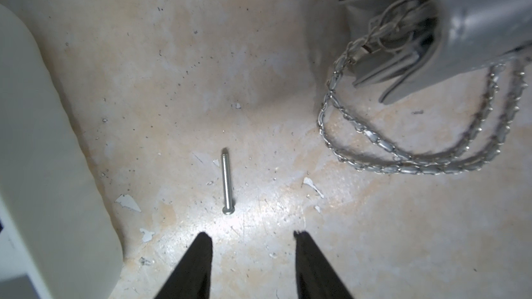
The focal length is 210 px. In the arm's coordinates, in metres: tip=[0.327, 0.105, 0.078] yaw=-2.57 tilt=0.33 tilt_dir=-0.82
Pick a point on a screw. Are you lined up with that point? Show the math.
Screw: at (228, 188)
Spot straight below the gripper: (247, 182)
Offset right in the picture: about -0.015 m
Offset up in the picture: about -0.003 m
Picture right, in the arm's axes = (cos(yaw), sin(yaw)) = (cos(-2.57), sin(-2.57)) = (-0.841, -0.541)
Picture up, in the arm's axes = (-sin(yaw), cos(yaw)) = (0.541, -0.841)
Move = offset right * picture right + offset up * picture up = -0.015 * (-0.841, -0.541) + (-0.003) * (0.541, -0.841) = (0.011, 0.011) m
Goal = tip + move = (0.327, 0.105) + (0.011, 0.011) = (0.338, 0.116) m
Distance to move = sqrt(0.011^2 + 0.011^2) = 0.016 m
Lined up (within 0.02 m)? 0.016 < 0.02, so yes
